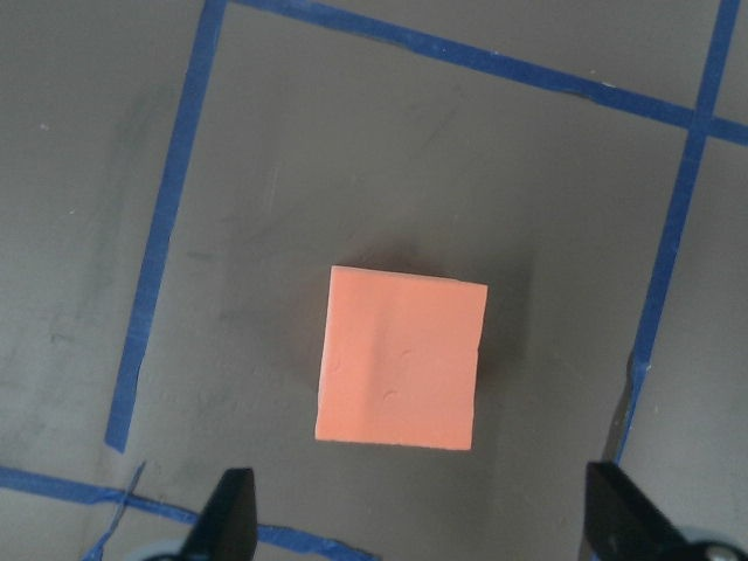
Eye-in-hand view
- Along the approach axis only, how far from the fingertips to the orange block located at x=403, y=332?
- 42 millimeters.
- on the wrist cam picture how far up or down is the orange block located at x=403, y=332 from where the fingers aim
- Up by 35 millimeters.
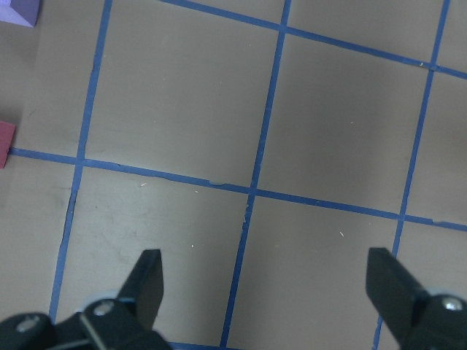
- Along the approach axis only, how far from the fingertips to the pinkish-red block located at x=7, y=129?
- 273 millimeters.
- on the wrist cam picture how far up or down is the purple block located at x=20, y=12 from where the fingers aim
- Up by 177 millimeters.
